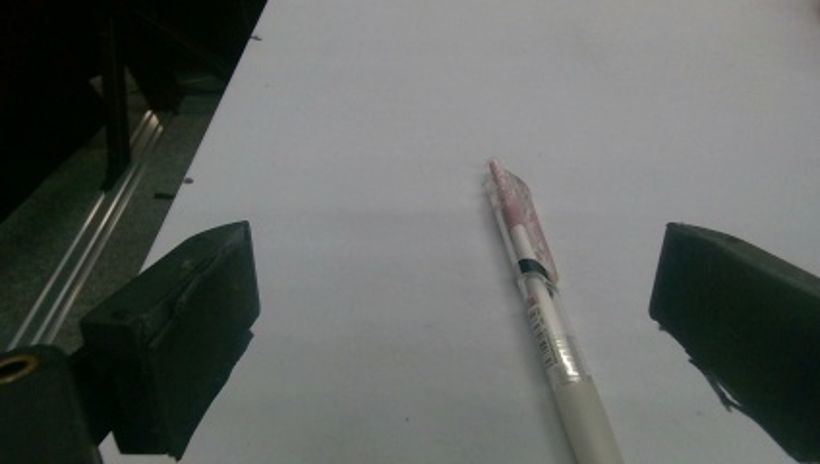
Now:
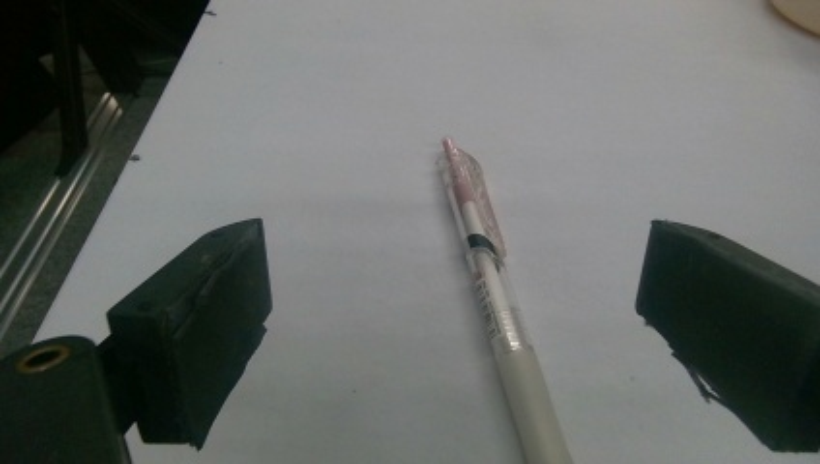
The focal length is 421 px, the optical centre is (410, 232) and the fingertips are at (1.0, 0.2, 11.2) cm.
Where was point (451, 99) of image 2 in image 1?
[495, 118]
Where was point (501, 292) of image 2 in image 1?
[556, 320]
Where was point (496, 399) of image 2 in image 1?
[554, 432]
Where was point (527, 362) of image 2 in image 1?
[586, 394]
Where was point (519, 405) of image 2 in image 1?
[579, 439]
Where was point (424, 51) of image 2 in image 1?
[465, 68]
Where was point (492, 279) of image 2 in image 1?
[546, 306]
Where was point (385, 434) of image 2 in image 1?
out of view
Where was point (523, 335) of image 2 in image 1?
[580, 364]
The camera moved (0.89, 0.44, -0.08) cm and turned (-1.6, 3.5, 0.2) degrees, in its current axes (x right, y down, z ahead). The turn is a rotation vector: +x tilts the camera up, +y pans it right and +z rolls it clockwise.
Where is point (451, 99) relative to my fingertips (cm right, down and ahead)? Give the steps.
Same point in image 1: (495, 118)
Lens distortion: small
With the camera's turn undone = (495, 118) rotated by (1.6, -3.5, -0.2) degrees = (469, 106)
Shift in x = 469 − 451 = 18 px
Pixels from centre = 469 − 410 = 59 px
Depth = (focal length × move right − pixels from centre × move ahead) ÷ shift = (421 × 0.89 − 59 × (-0.08)) ÷ 18 = (374.69 − (-4.72)) ÷ 18 = 379.41 ÷ 18 = 21.1 cm
Right of the camera = (x − centre x) × depth ÷ focal length = (451 − 410) × 21.1 ÷ 421 = 2.1 cm
Down from the camera = (y − centre y) × depth ÷ focal length = (99 − 232) × 21.1 ÷ 421 = -6.7 cm
From the fingertips = (right, down, depth) − fingertips = (2.1, -6.7, 21.1) − (1.0, 0.2, 11.2) = (1.1, -6.9, 9.9) cm
Would closing now pinch that exact spot? no
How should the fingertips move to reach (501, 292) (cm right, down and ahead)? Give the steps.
Same point in image 1: (556, 320)
Lens distortion: small
With the camera's turn undone = (556, 320) rotated by (1.6, -3.5, -0.2) degrees = (527, 306)
Shift in x = 527 − 501 = 26 px
Pixels from centre = 527 − 410 = 117 px
Depth = (focal length × move right − pixels from centre × move ahead) ÷ shift = (421 × 0.89 − 117 × (-0.08)) ÷ 26 = (374.69 − (-9.36)) ÷ 26 = 384.05 ÷ 26 = 14.8 cm
Right of the camera = (x − centre x) × depth ÷ focal length = (501 − 410) × 14.8 ÷ 421 = 3.2 cm
Down from the camera = (y − centre y) × depth ÷ focal length = (292 − 232) × 14.8 ÷ 421 = 2.1 cm
From the fingertips = (right, down, depth) − fingertips = (3.2, 2.1, 14.8) − (1.0, 0.2, 11.2) = (2.2, 1.9, 3.6) cm
Would closing now pinch that exact spot? no
